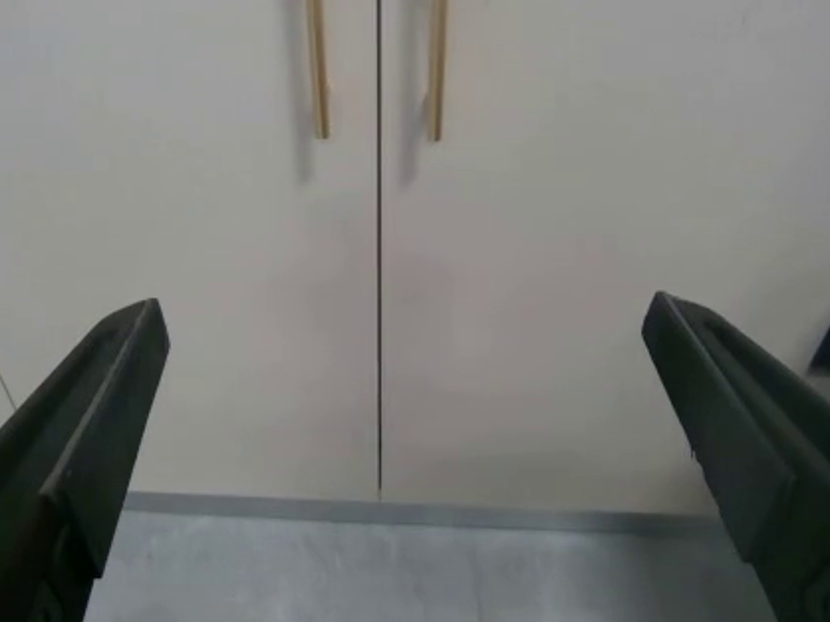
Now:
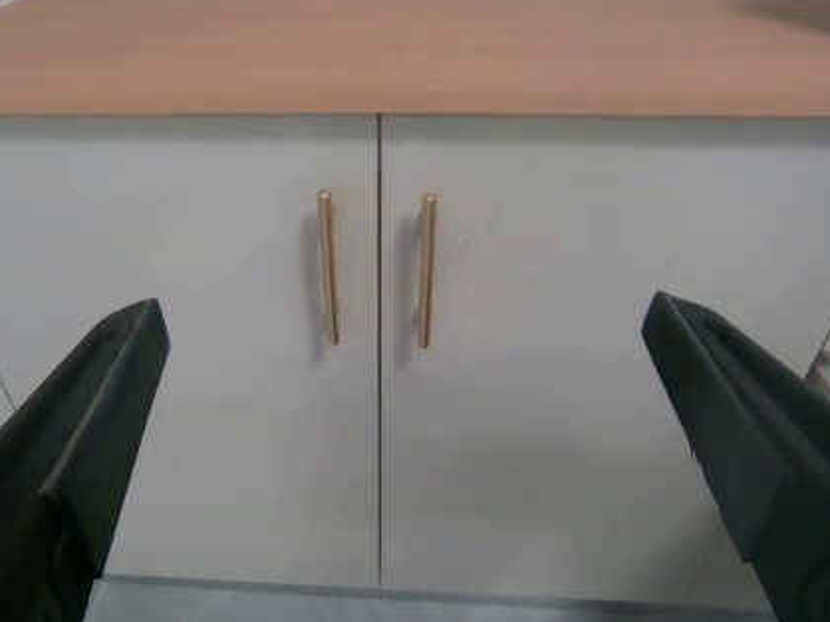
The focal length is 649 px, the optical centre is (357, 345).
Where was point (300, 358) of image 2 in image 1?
[284, 176]
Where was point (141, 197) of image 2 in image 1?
out of view
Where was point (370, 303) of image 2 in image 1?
[368, 91]
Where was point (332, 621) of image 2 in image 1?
[326, 547]
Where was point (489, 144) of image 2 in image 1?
out of view
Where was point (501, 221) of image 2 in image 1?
out of view
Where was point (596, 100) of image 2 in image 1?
out of view
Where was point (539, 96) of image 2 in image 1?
out of view
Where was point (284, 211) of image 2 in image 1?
out of view
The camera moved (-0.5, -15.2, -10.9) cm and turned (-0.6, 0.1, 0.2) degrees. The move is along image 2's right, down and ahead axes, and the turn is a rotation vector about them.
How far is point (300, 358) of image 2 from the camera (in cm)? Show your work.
Match in image 1: (284, 176)
Lens distortion: small
Corrected for the turn = (284, 176) rotated by (0.6, -0.1, -0.2) degrees = (282, 169)
Disparity in y = 169 - 358 = -189 px
Pixels from centre = 169 - 345 = -176 px
Depth = (focal length * move down - pixels from centre * move ahead) / disparity = (649 * (-15.2) - (-176) * (-10.9)) / (-189) = (-9864.8 - 1918.4) / (-189) = -11783.2 / (-189) = 62.3 cm
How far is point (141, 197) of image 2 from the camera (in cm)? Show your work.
Match in image 1: out of view, so can't triangulate
Depth ≈ 52.5 cm
